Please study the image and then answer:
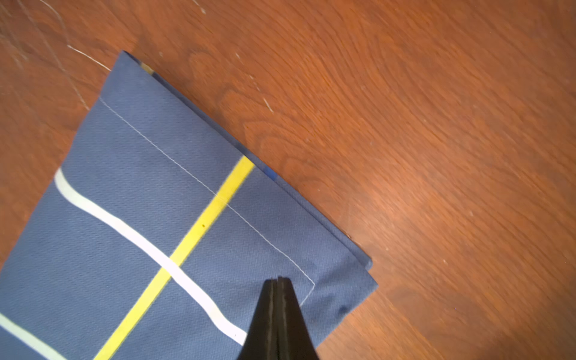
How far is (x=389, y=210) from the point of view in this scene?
129 mm

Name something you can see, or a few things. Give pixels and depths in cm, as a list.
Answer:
- stitched hem [198,180]: 14.1 cm

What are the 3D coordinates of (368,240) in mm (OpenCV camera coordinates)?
(58, 38, 133)

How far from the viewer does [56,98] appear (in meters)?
0.149

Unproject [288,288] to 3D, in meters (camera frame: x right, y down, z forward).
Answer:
(0.004, 0.043, 0.085)

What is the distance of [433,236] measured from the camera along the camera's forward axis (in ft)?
0.419

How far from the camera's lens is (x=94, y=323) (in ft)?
0.511

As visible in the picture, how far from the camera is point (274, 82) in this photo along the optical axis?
13.2 cm

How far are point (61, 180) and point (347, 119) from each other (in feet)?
0.689

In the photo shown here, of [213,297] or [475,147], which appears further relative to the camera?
[213,297]

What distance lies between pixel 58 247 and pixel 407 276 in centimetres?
25.4

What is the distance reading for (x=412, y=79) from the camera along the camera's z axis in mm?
123

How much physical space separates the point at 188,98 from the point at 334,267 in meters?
0.145

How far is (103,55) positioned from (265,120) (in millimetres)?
124

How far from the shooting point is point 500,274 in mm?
125

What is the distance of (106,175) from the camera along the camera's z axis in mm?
146
